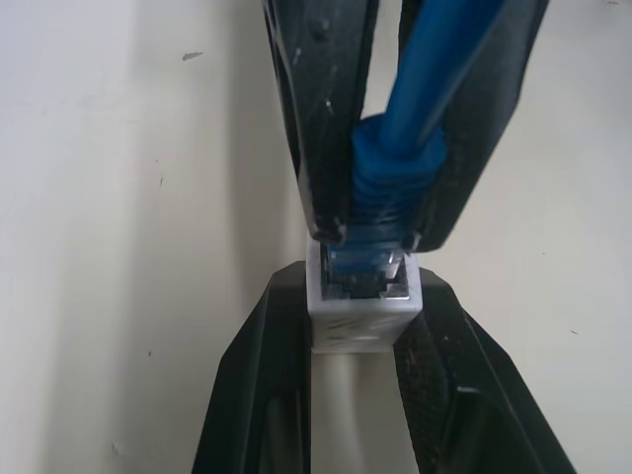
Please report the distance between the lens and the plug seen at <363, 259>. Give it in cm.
Roughly 6.4 cm.
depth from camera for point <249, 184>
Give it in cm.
11.8 cm or so.
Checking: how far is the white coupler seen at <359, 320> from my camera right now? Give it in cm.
I'd estimate 7.4 cm.
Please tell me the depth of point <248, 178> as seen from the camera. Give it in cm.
Roughly 11.9 cm.
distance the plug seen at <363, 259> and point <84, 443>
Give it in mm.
80 mm or so.
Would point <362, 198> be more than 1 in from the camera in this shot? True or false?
True
